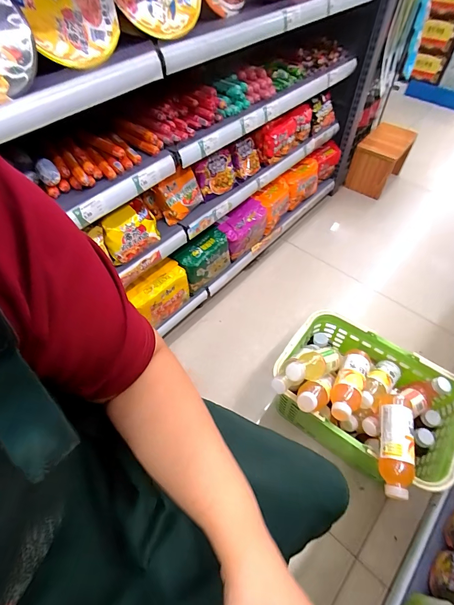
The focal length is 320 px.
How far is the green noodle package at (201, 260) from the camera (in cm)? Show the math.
Endpoints: (215, 226), (191, 295)
Actual span: about 24.6 cm
Span in the image = sqrt((215 - 191)^2 + (295 - 226)^2) = 73 px
Distance from the camera = focal length * actual span / span in the image = 320 * 24.6 / 73 = 107.8 cm
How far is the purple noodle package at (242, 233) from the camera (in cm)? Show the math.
Endpoints: (253, 197), (232, 261)
Actual span: about 24.4 cm
Span in the image = sqrt((253 - 232)^2 + (261 - 197)^2) = 67 px
Distance from the camera = focal length * actual span / span in the image = 320 * 24.4 / 67 = 116.5 cm
